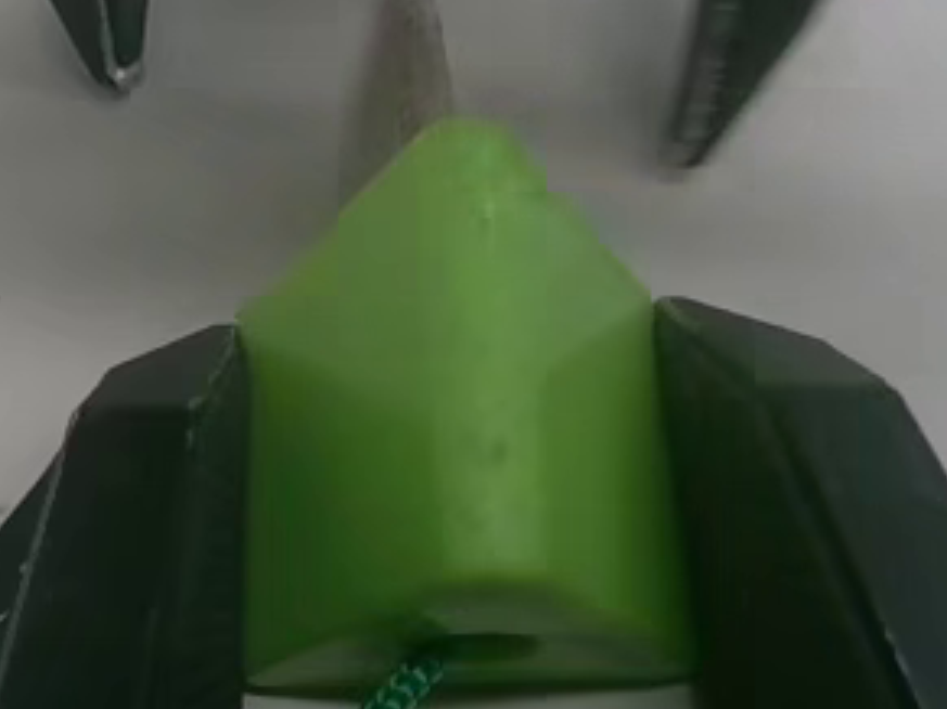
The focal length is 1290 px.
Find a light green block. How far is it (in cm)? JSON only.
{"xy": [453, 424], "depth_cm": 7.7}
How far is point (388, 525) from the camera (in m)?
0.077
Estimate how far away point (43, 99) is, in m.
0.120
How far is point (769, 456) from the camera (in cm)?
7.2
